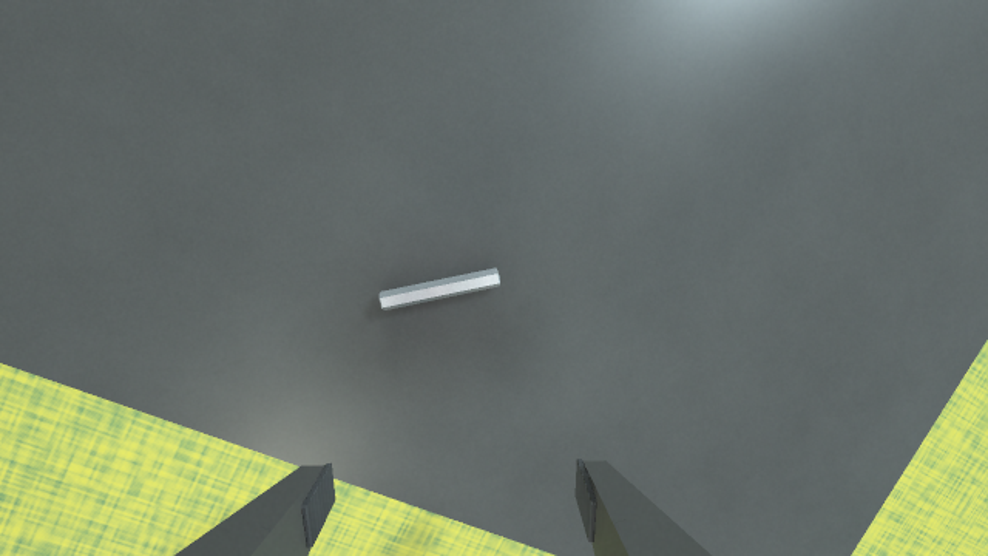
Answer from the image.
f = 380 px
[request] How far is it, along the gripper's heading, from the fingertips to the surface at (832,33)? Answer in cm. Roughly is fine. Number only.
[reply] 7
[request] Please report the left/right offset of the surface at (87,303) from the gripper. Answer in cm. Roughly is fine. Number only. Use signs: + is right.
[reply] -13
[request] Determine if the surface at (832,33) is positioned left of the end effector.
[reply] no
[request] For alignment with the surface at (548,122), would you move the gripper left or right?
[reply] right
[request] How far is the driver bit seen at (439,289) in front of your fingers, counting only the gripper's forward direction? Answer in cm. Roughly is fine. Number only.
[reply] 4
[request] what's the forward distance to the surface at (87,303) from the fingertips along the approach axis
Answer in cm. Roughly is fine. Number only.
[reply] 3
